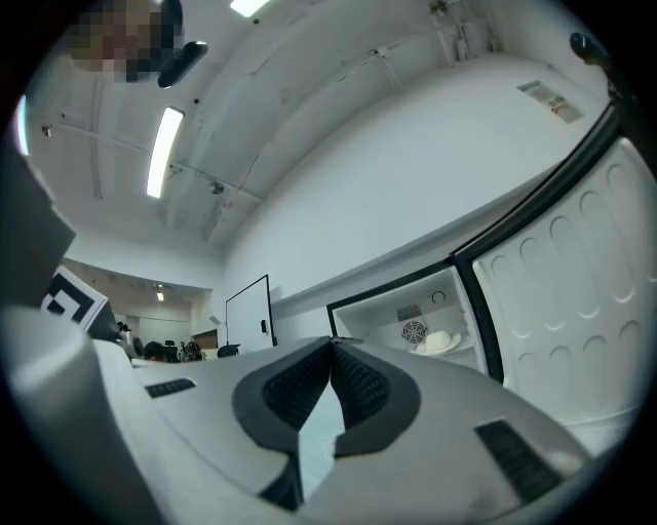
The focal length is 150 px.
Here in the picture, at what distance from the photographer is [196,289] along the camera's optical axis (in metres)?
2.498

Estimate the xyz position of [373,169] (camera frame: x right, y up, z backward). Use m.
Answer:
(0.328, 0.686, -1.055)

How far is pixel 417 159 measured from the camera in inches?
33.32

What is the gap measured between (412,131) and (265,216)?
191.5 cm

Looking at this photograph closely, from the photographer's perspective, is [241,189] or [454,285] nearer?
[454,285]

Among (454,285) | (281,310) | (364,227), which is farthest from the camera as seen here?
(281,310)

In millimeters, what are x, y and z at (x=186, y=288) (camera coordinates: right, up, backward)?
(-2788, -556, -2354)

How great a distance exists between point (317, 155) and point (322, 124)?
0.362 meters

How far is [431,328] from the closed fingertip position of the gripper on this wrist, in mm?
520

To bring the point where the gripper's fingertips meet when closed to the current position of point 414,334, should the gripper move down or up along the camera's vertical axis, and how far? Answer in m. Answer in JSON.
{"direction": "down", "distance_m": 0.209}

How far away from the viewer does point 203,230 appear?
2.730 m

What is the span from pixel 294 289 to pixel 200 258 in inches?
106.49

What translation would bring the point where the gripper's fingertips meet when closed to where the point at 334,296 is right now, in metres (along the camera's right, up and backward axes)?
(0.041, -0.237, -1.093)

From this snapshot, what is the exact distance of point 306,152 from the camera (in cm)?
168.0

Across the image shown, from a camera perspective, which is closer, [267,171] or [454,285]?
[454,285]

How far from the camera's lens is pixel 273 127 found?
4.757ft

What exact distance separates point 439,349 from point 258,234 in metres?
2.231

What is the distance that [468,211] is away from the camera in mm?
631

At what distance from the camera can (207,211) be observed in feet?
7.728

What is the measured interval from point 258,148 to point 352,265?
6.297ft

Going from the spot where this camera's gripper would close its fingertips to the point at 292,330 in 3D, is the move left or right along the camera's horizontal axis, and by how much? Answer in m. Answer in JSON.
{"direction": "left", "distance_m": 0.364}

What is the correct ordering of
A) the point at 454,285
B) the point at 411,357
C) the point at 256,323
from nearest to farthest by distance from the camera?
1. the point at 411,357
2. the point at 454,285
3. the point at 256,323

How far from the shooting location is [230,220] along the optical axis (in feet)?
8.121

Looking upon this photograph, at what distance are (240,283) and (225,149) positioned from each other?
6.130 ft

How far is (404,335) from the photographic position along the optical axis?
0.495m

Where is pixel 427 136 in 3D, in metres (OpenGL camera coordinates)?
(0.687, 0.868, -0.811)

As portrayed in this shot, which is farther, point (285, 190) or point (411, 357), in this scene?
point (285, 190)
